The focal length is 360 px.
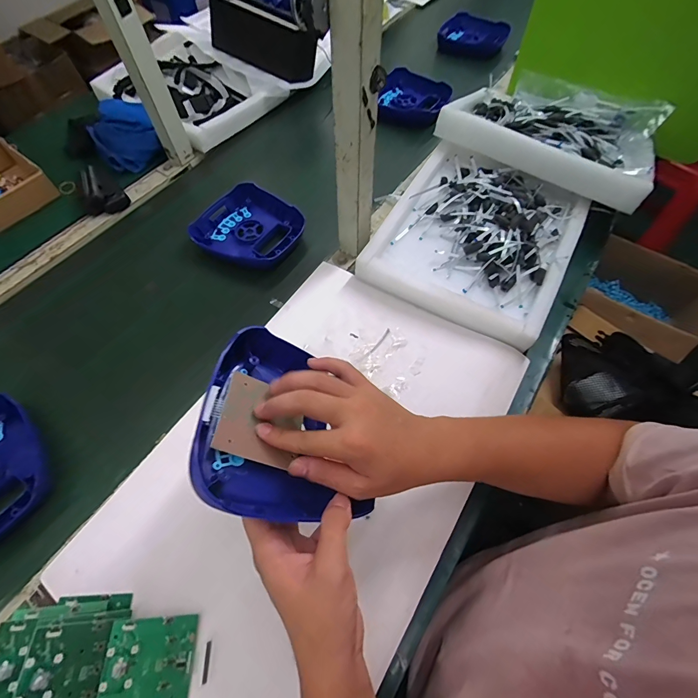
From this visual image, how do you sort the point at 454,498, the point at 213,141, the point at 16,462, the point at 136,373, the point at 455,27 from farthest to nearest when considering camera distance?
1. the point at 455,27
2. the point at 213,141
3. the point at 136,373
4. the point at 16,462
5. the point at 454,498

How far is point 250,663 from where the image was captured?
371 mm

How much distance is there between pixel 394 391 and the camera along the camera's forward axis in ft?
1.65

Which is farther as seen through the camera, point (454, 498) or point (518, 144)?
point (518, 144)

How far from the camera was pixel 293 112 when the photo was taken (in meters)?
0.84

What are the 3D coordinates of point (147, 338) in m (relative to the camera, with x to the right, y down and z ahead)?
(-0.326, -0.017, 0.583)

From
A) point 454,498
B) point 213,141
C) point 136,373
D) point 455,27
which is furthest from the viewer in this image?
point 455,27

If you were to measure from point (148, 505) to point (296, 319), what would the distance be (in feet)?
1.02

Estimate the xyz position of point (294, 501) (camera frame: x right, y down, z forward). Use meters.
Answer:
(-0.048, 0.135, 0.321)

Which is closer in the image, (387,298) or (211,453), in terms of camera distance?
(211,453)

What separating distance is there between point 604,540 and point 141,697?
17.47 inches

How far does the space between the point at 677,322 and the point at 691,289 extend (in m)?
0.20

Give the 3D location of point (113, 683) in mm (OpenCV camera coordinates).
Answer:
(-220, 313, 338)

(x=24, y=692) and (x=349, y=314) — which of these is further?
(x=349, y=314)

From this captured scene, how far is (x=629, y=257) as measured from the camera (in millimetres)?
1257

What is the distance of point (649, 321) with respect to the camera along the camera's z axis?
1.12 m

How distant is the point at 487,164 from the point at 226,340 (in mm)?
551

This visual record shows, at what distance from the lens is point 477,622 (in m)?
0.36

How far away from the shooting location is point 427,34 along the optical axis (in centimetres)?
119.7

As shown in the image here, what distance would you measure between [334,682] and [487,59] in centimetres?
128.5

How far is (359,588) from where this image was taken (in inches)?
17.63

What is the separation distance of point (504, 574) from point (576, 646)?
13.4cm

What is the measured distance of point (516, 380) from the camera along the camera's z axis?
0.50 meters
